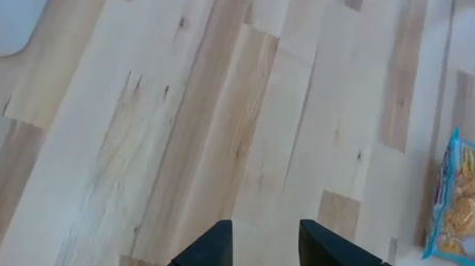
How far does the TCP still need to travel forward to reach the level of the blue-edged packet at (471,226) (millimetres)?
=> About 214 mm.
is the blue-edged packet at (471,226) left of the jaws
=> Nope.
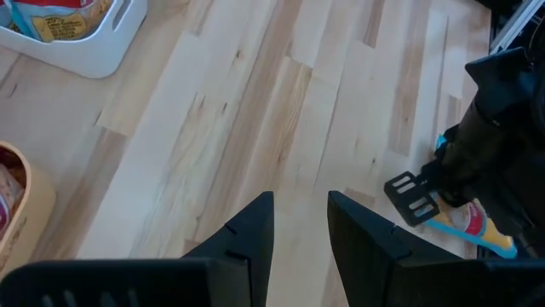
How far does the TCP still need to travel forward to reach the level of the white bin at (89,56) (millimetres)?
=> About 175 mm.
is the white bin at (89,56) left of the jaws
=> Yep.
